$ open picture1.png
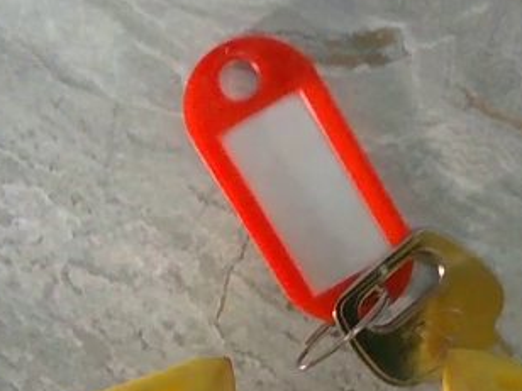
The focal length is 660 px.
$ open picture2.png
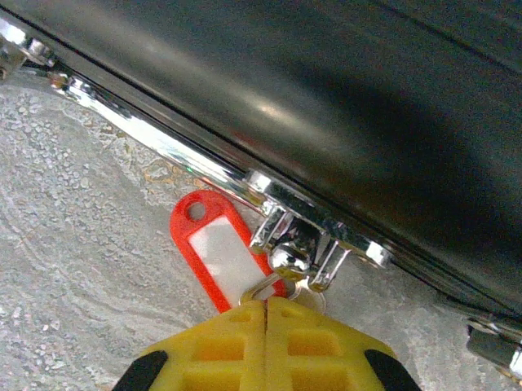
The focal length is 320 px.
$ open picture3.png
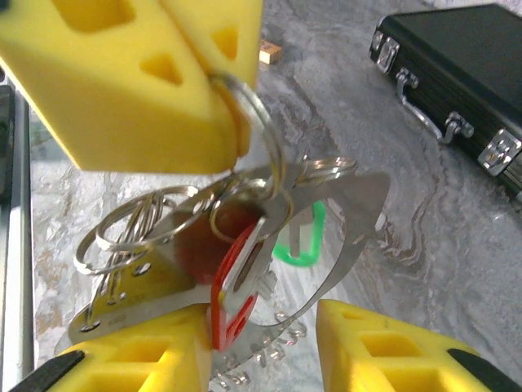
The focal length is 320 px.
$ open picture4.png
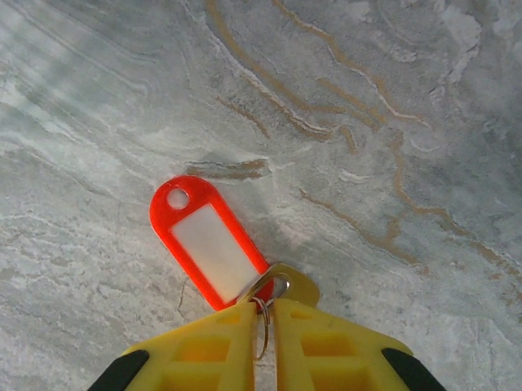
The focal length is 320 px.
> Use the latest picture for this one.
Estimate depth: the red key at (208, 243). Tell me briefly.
Approximately 0.097m.
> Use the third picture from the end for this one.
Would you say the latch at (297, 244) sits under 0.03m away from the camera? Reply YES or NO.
NO
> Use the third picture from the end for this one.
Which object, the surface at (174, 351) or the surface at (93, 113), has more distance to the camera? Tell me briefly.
Looks like the surface at (93, 113).
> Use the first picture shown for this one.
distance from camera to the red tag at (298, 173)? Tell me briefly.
Close to 0.105m.
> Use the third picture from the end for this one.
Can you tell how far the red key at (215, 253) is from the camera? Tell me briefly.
It's roughly 0.102m from the lens.
